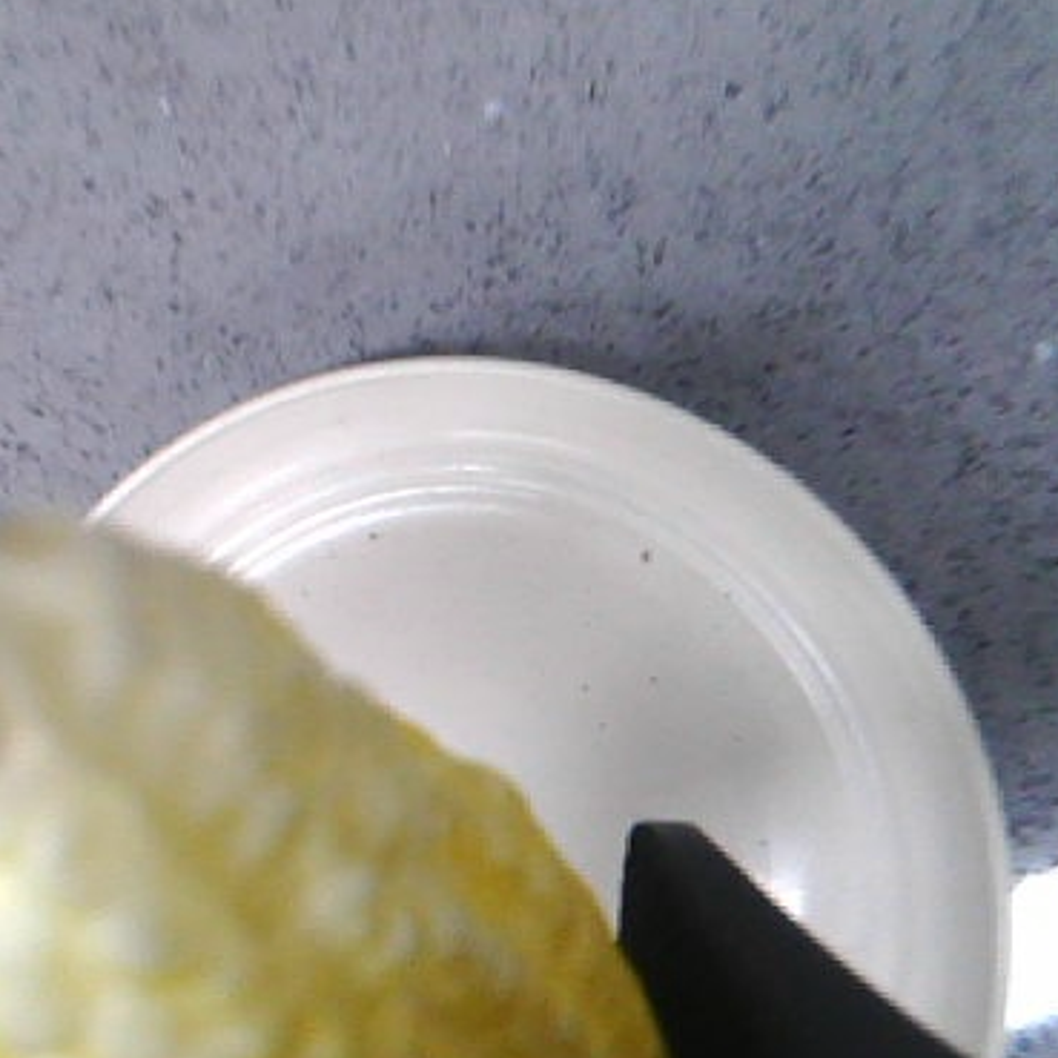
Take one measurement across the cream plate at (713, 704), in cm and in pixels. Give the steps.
Real size ≈ 16.1 cm
Opposite edges: (299, 385), (1004, 928)
Apparent size = √((1004 - 299)² + (928 - 385)²) = 890 px
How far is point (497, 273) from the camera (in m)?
0.302
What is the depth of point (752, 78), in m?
0.296
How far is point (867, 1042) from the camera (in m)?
0.083
